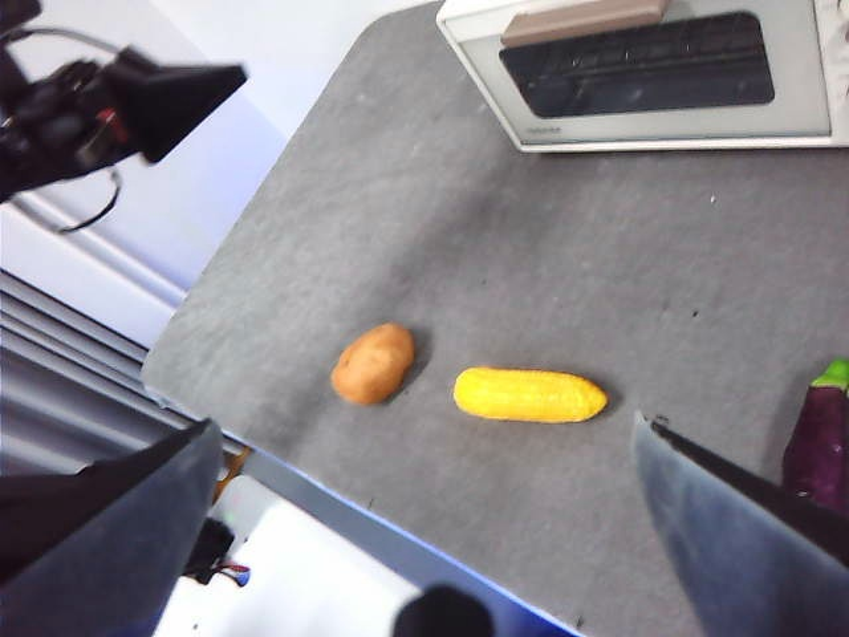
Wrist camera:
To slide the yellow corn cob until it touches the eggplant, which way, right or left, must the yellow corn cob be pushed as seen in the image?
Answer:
right
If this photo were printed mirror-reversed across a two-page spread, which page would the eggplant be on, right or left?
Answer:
left
